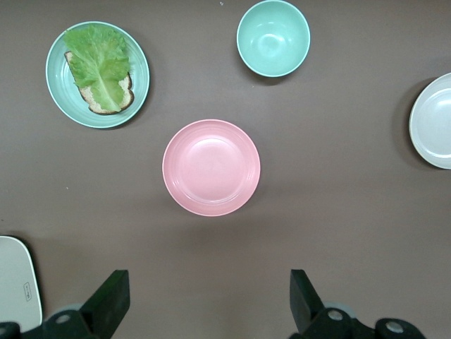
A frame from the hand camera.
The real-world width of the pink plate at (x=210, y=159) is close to 19.8 cm.
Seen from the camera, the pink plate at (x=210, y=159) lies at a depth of 57.3 cm.
